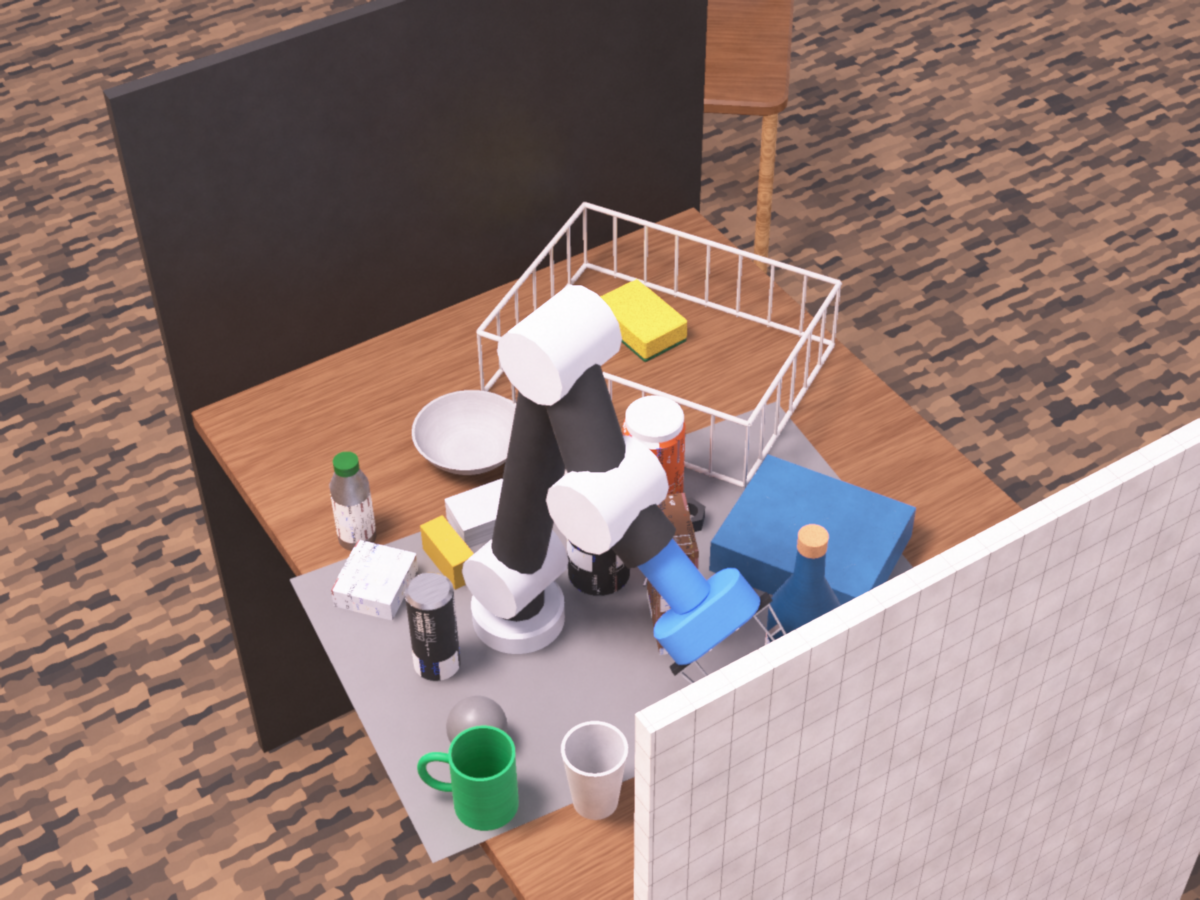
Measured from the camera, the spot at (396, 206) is 236 cm away.
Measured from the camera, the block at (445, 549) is 216 cm away.
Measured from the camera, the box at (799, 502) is 219 cm away.
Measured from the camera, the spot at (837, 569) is 212 cm away.
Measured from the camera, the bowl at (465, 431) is 235 cm away.
